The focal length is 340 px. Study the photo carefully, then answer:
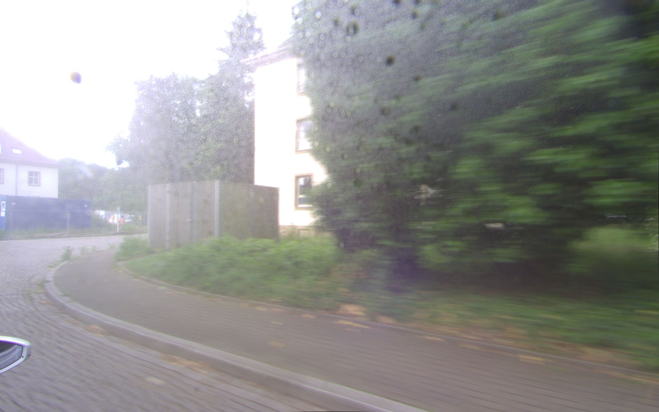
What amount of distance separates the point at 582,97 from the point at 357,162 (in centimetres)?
250

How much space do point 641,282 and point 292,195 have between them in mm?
17845

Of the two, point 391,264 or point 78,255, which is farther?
point 78,255

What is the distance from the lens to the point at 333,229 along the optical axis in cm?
594

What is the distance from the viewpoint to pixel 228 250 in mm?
7762

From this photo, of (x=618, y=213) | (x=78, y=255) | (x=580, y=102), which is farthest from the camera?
(x=78, y=255)

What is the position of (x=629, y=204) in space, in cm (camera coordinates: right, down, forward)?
(324, -8, 364)

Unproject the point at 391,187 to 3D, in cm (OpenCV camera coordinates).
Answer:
(84, -32, 456)

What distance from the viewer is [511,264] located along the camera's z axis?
434cm

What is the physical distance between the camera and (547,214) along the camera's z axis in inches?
152

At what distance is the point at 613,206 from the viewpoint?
11.2 ft

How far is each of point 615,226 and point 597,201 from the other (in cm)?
35

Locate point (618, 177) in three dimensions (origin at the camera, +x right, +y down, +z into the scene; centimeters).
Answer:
(309, -36, 360)

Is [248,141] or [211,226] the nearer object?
[211,226]

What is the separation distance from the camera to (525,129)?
366 centimetres

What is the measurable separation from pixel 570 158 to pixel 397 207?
2379 millimetres

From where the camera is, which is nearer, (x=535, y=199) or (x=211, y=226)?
(x=535, y=199)

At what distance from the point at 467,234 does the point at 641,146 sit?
6.32 ft

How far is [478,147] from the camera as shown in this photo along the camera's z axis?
3990mm

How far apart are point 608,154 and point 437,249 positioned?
7.13 feet

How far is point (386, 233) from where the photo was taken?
16.3 feet

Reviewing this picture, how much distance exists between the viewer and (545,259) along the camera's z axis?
4857mm

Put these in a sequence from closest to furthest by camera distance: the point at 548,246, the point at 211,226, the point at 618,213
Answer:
the point at 618,213 < the point at 548,246 < the point at 211,226
